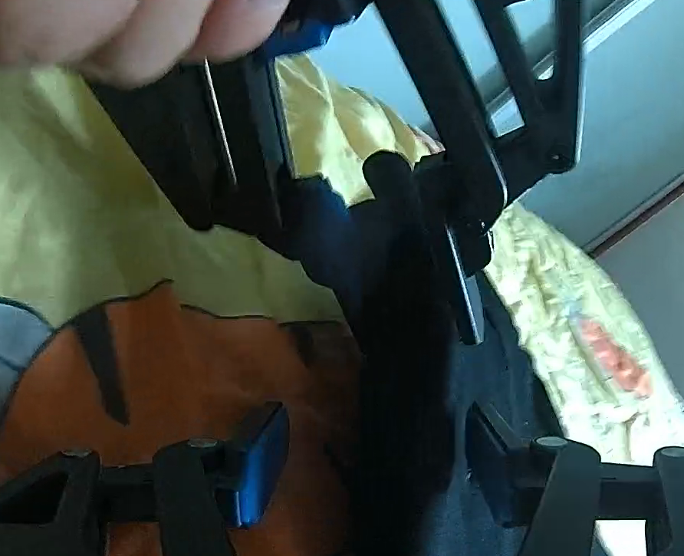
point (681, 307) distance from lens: 1311 mm
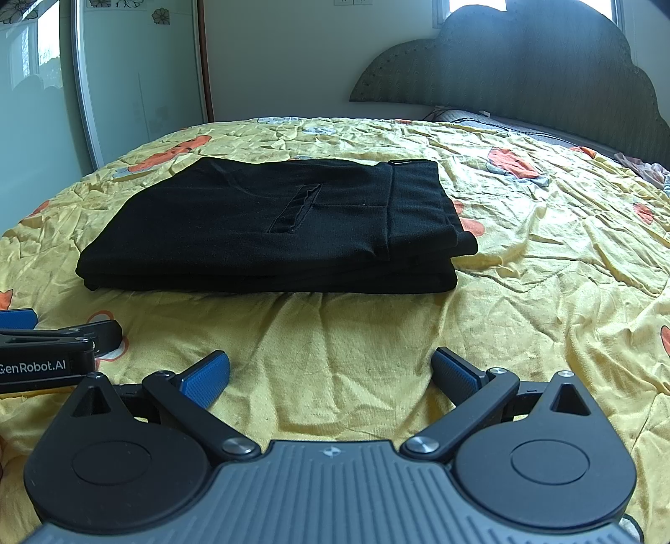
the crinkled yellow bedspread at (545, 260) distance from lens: 224 mm
